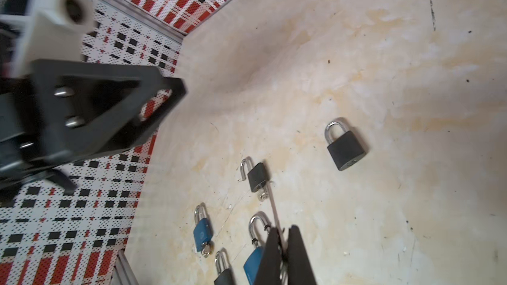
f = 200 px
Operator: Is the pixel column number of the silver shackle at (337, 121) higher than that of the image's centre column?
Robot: yes
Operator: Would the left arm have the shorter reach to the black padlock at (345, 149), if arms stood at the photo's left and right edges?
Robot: no
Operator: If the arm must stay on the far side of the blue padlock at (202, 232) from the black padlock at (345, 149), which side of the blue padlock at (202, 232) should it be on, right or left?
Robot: left
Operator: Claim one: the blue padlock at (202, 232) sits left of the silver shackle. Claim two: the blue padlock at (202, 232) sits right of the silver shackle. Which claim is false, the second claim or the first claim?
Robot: the second claim
